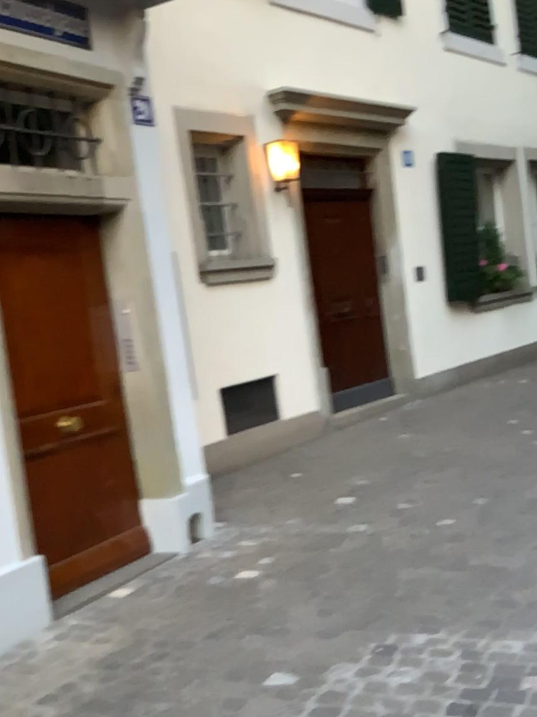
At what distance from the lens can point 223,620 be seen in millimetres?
4100

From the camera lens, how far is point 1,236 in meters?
4.66

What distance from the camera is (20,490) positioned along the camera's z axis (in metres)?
4.48

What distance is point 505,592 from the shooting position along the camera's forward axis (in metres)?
4.08

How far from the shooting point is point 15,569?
166 inches

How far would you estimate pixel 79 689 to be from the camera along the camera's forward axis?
139 inches

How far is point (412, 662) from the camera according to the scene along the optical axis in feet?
11.4

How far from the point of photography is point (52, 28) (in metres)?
4.74

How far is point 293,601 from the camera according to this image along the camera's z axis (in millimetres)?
4240
